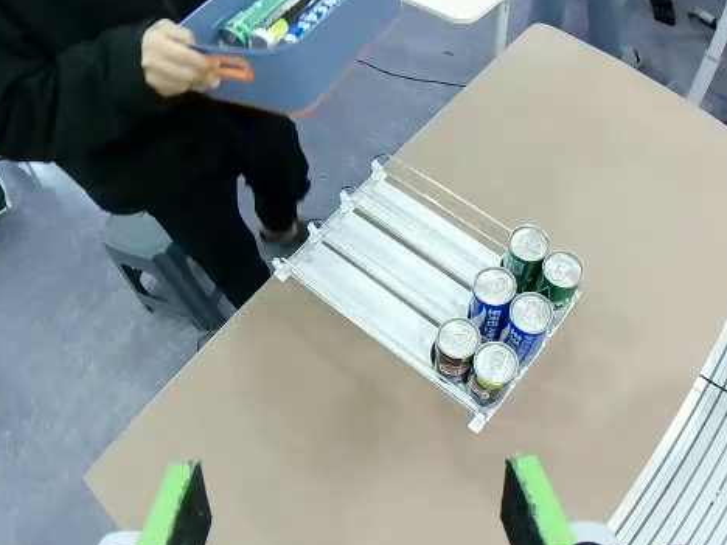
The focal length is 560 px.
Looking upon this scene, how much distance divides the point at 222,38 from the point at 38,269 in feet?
5.706

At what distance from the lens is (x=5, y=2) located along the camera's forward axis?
53.2 cm

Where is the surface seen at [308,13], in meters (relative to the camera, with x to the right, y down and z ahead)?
(-0.070, -0.334, 0.665)

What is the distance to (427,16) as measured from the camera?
2.428 m

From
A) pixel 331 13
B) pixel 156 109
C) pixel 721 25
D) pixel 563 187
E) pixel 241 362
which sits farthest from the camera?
pixel 721 25

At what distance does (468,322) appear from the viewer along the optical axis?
0.646 metres

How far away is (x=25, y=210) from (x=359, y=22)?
209.4cm

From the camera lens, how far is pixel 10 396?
1.733m

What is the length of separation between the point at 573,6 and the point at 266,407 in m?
2.515

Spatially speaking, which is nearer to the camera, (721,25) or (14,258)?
(721,25)

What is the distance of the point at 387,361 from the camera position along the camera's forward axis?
0.765m

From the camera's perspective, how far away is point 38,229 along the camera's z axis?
2.077 m

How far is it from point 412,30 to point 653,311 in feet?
6.606

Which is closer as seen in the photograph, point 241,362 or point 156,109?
point 156,109

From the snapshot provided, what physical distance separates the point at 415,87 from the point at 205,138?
152.0 centimetres

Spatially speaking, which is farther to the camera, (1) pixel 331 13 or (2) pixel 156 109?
(2) pixel 156 109

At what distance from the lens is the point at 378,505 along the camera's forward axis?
0.677 metres

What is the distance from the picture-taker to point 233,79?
635 mm

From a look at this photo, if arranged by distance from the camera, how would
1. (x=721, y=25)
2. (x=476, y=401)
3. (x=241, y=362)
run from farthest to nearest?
(x=721, y=25), (x=241, y=362), (x=476, y=401)

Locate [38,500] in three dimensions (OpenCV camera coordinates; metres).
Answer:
(-1.098, 0.759, 1.546)

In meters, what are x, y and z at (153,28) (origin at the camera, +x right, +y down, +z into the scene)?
(-0.249, -0.293, 0.592)

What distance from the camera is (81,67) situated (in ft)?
1.947

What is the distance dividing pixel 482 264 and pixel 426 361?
17.0 centimetres
